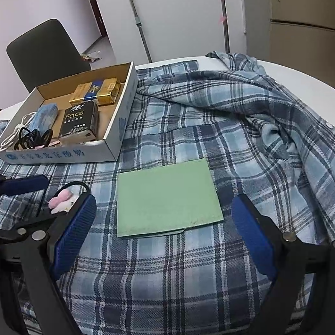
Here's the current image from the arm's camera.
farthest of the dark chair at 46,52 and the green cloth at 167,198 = the dark chair
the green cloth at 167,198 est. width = 97 millimeters
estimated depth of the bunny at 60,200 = 176 millimeters
